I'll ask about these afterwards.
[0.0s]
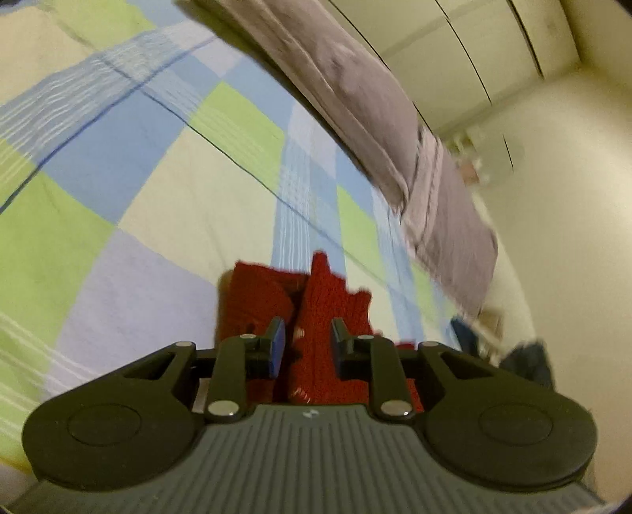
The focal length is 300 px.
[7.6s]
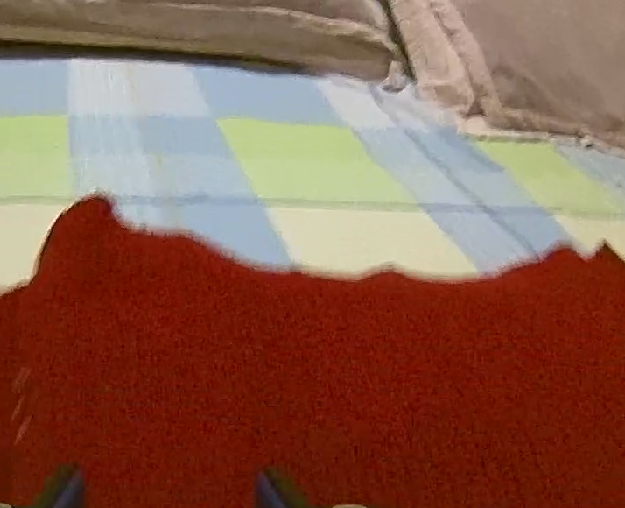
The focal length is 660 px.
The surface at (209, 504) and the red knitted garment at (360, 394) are 3.4 inches apart.
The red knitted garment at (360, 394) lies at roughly 10.6 inches from the camera.
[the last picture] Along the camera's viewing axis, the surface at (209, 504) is 8.1 inches out.
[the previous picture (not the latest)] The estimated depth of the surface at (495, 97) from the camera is 72.6 inches.
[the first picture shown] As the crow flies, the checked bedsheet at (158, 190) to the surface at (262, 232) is 5.2 inches.
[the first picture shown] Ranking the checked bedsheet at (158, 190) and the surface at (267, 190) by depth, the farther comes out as the surface at (267, 190).
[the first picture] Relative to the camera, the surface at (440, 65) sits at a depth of 67.5 inches.
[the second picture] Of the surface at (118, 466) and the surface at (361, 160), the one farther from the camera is the surface at (361, 160).
